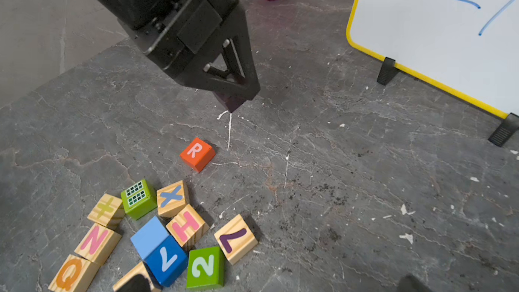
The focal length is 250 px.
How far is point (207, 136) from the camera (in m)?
0.33
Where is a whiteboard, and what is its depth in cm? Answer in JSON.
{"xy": [515, 17], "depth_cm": 23.2}
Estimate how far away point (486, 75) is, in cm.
25.9
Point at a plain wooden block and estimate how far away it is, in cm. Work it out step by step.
Pixel: (98, 243)
Edges: (85, 235), (110, 252)
Span in pixels = sqrt((110 - 85)^2 + (252 - 235)^2) = 30 px
Real span ≈ 3.3 cm
Depth = focal length * real span / span in pixels = 250 * 3.3 / 30 = 27.5 cm
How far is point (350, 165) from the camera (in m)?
0.28
